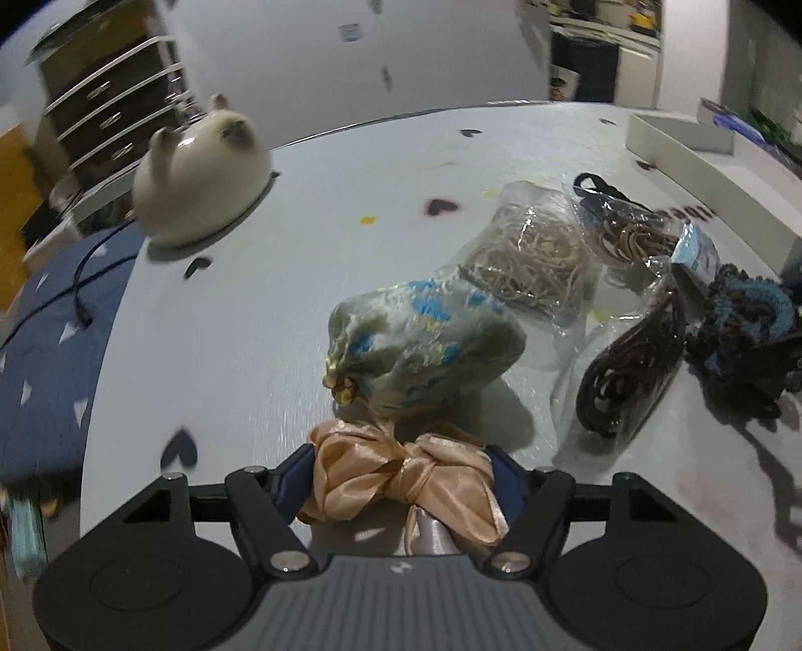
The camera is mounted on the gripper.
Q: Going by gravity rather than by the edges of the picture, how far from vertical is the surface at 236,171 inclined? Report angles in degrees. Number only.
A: 6
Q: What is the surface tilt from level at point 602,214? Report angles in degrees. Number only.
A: 20
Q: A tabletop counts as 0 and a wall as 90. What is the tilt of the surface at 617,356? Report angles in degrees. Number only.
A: 46
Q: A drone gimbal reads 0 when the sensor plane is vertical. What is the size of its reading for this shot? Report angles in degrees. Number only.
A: 48
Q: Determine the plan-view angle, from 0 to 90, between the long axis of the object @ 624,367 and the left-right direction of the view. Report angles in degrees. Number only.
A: 40
